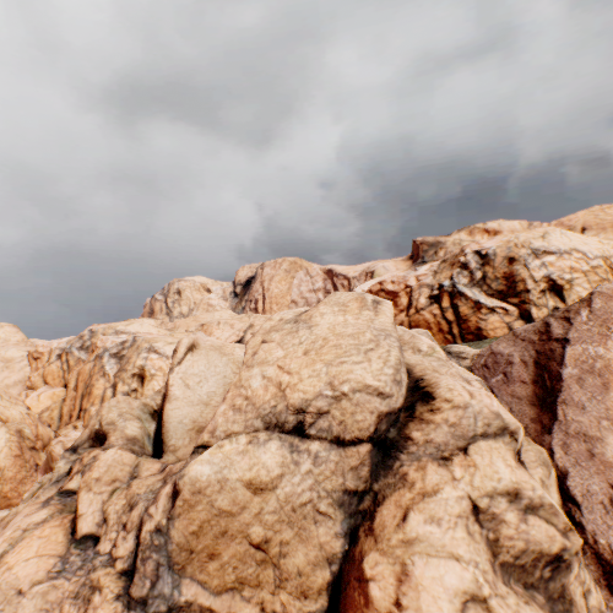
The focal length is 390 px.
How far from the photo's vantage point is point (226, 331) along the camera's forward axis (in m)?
66.5

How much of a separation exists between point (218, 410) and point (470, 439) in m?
3.13

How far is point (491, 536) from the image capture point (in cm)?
354

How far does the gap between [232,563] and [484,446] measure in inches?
125

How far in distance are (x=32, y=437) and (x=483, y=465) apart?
41.0 meters

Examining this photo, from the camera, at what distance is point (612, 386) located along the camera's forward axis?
5.67 m

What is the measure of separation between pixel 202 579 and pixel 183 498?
1.00m

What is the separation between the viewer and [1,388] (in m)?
37.2

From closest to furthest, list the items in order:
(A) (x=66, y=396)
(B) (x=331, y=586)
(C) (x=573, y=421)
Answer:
(B) (x=331, y=586) → (C) (x=573, y=421) → (A) (x=66, y=396)

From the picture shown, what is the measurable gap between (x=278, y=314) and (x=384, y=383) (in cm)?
258

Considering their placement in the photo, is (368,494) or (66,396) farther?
(66,396)

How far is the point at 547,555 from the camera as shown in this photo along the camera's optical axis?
345cm

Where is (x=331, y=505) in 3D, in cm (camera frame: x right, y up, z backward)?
(28, -227, -434)

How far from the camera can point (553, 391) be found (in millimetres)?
5992

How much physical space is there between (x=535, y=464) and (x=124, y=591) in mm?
5587

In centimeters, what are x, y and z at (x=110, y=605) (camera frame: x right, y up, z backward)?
(-232, -354, -431)

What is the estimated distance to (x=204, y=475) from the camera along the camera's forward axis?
4.58 meters

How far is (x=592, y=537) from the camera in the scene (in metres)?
4.86

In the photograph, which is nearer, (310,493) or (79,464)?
(310,493)

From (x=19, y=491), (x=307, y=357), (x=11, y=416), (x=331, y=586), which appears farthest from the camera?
(x=11, y=416)

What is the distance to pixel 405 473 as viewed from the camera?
4186mm

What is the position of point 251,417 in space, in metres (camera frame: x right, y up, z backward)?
(-0.70, -1.42, -4.86)

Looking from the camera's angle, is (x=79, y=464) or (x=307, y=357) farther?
(x=79, y=464)
